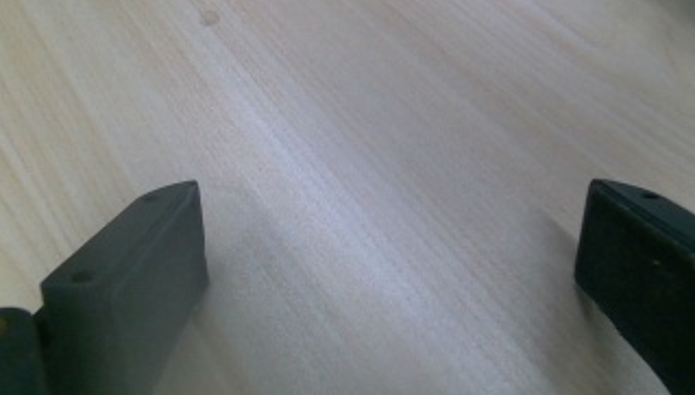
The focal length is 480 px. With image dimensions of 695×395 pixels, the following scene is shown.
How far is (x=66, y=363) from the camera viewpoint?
0.06m

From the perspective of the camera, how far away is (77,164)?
0.12 m

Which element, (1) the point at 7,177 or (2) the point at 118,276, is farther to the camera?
(1) the point at 7,177

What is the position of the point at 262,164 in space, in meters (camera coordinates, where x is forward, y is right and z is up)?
(0.116, -0.021, 0.008)

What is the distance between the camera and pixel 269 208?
110 millimetres

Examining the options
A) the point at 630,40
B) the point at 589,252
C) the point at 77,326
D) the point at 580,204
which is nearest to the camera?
the point at 77,326

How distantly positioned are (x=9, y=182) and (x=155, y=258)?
0.07 m

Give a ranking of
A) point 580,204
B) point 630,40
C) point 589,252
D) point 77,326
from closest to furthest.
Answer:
point 77,326, point 589,252, point 580,204, point 630,40

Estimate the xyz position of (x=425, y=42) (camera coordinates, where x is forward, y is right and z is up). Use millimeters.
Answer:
(133, 22, 44)

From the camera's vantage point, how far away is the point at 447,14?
138 mm

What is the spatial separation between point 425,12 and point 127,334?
117mm

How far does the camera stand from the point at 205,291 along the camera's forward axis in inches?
4.02

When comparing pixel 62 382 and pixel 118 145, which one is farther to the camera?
pixel 118 145

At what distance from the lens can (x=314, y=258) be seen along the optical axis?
10.5 centimetres

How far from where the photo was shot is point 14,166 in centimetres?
11.6

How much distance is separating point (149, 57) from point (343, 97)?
5.7 cm

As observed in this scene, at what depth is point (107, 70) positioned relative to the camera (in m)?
0.13

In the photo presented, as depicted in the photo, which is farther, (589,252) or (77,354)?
(589,252)

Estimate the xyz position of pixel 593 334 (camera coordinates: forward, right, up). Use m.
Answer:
(0.097, 0.050, -0.028)

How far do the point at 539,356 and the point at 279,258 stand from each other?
5.7 cm

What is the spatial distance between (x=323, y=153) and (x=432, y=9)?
5.9 centimetres

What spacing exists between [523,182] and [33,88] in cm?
13.1

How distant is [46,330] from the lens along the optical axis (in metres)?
0.06
